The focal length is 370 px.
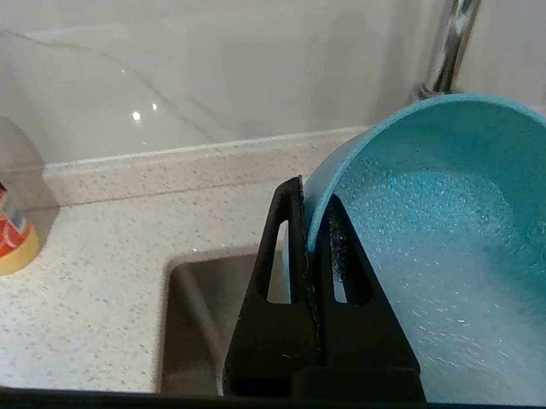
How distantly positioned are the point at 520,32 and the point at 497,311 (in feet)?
1.080

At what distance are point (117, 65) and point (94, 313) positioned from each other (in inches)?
8.90

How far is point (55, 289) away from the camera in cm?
32.3

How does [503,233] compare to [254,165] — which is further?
[254,165]

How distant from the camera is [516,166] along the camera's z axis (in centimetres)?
15.8

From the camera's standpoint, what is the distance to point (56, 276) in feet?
1.098

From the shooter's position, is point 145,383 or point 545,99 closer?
point 145,383

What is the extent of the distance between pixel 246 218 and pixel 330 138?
0.133m

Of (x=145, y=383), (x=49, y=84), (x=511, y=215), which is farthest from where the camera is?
(x=49, y=84)

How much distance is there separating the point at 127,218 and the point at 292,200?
1.001 feet

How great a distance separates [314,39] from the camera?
1.159 ft

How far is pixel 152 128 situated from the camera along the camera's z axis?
1.272 ft

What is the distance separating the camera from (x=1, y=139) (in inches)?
14.75

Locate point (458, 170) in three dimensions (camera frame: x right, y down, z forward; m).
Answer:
(0.084, -0.015, 0.169)

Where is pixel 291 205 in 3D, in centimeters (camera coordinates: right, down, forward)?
(0.6, 0.0, 12.5)

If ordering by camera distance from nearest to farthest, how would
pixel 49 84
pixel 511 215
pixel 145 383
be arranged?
pixel 511 215 < pixel 145 383 < pixel 49 84

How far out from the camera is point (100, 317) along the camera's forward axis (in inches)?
11.80

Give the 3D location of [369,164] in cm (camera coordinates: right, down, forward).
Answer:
(4.2, -1.7, 16.2)

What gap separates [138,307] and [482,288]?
0.829 feet

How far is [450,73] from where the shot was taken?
1.097 feet

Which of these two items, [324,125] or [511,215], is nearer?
[511,215]

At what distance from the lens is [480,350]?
0.499ft

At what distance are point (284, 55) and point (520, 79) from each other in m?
0.254
